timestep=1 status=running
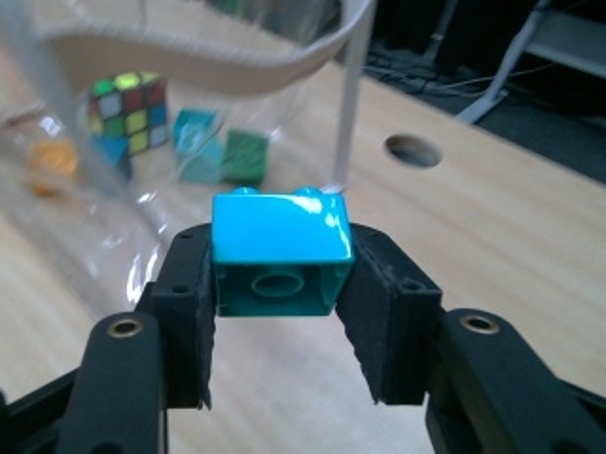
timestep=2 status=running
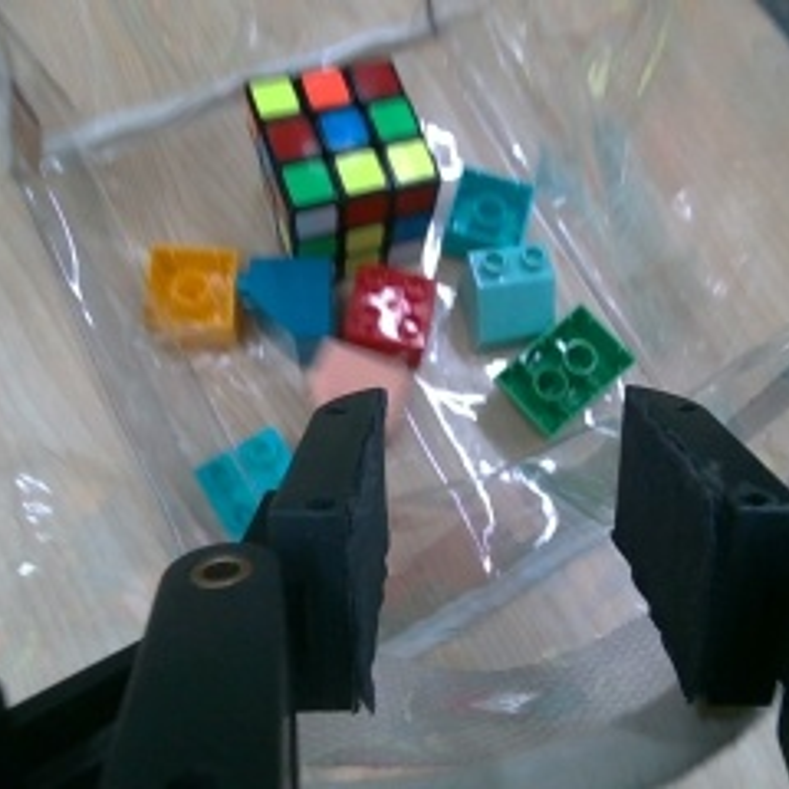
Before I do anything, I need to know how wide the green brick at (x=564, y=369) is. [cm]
3.0
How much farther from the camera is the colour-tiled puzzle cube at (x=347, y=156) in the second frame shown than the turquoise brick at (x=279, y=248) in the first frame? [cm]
16.2
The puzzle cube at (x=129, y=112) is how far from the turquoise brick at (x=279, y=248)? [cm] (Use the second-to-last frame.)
25.0
